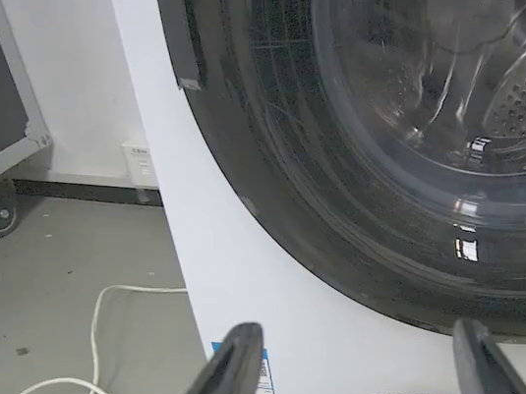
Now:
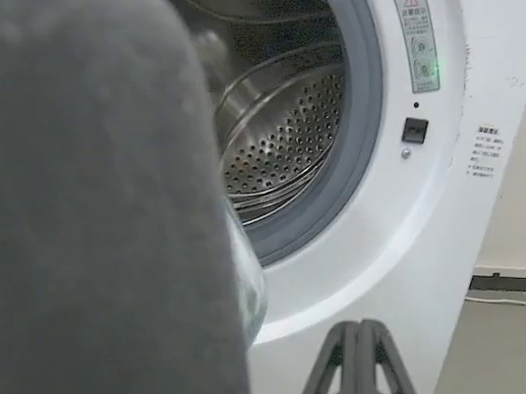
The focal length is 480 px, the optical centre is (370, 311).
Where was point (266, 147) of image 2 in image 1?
out of view
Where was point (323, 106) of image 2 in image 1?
out of view
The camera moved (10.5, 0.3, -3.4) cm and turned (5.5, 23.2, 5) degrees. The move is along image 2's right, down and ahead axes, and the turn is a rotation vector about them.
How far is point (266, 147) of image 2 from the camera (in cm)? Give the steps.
Match in image 1: out of view, so can't triangulate
Estimated depth ≈ 75.9 cm
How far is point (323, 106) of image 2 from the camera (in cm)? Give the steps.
Match in image 1: out of view, so can't triangulate
Estimated depth ≈ 73.0 cm
